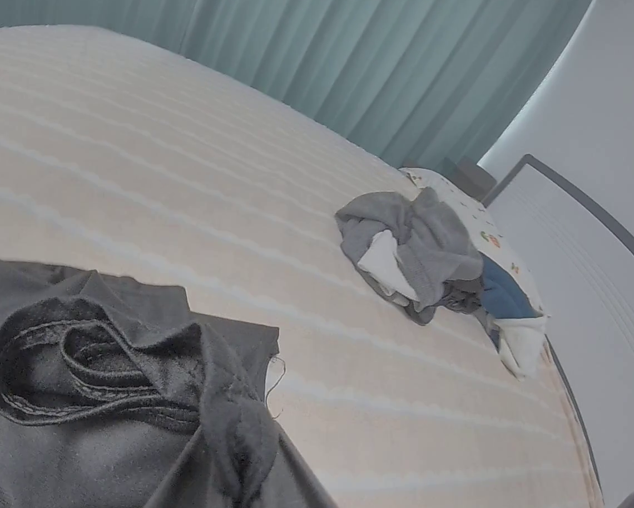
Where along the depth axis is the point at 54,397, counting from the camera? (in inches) The point at 54,397 sits about 3.9 inches away.
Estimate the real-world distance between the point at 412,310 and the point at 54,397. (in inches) It's about 16.7 inches.
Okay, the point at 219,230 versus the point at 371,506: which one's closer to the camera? The point at 371,506 is closer to the camera.
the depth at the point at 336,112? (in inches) Close to 57.6 inches.
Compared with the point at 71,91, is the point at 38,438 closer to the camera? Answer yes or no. yes
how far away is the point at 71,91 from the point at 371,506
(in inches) approx 27.5 inches
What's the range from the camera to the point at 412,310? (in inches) Its depth is about 16.6 inches.
